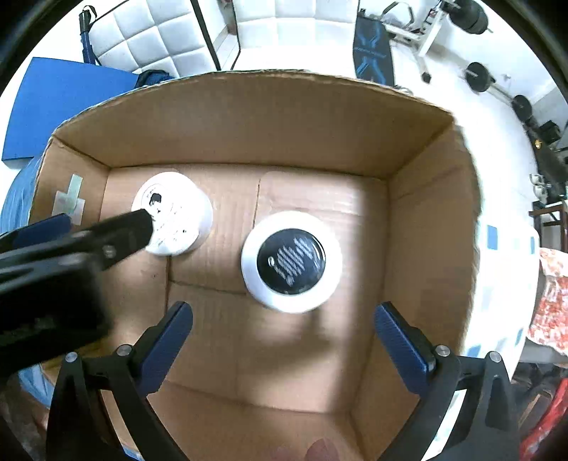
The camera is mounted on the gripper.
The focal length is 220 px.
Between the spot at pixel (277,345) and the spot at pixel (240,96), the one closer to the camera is the spot at pixel (240,96).
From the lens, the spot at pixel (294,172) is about 6.8 inches away.
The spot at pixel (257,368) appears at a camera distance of 6.5 inches.
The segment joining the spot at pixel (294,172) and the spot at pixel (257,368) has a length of 6.6 inches.
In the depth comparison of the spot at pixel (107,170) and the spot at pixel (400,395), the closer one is the spot at pixel (400,395).
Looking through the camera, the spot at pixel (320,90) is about 3.7 inches away.
